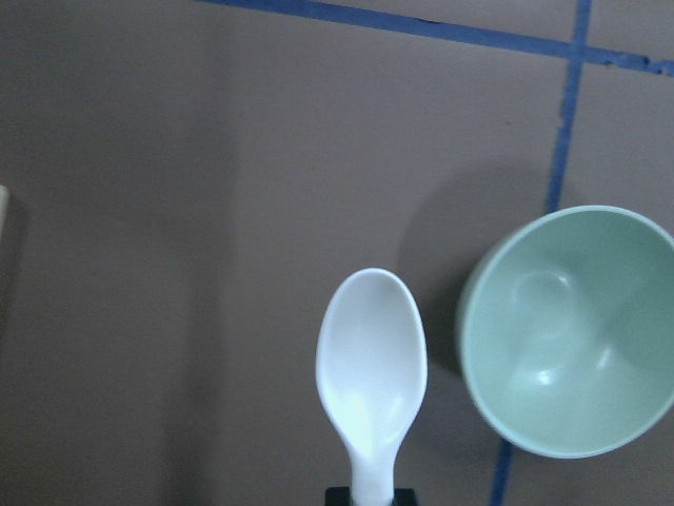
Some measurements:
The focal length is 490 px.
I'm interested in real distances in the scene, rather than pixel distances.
Input: Measure the spot at pixel (235, 286) to the spot at pixel (661, 75), straight line.
Output: 30.0 centimetres
Input: delta depth the spot at pixel (661, 75) vs the spot at pixel (394, 287)?
Output: 14.4 centimetres
Input: Depth of the spot at pixel (5, 128) from the viewer?
Output: 27.3 centimetres
Input: Let me know the depth of the spot at pixel (235, 286).
Output: 29.2 centimetres
Input: Quick check: how far is the spot at pixel (94, 366) from the spot at pixel (281, 333)?
Output: 11.1 centimetres
Input: For this image, is the spot at pixel (281, 333) less than 60 centimetres away from the camera? Return a boolean.
Output: true
Input: What is the true 3D distance from the spot at pixel (5, 128) to the spot at pixel (394, 287)?
Output: 24.5 centimetres
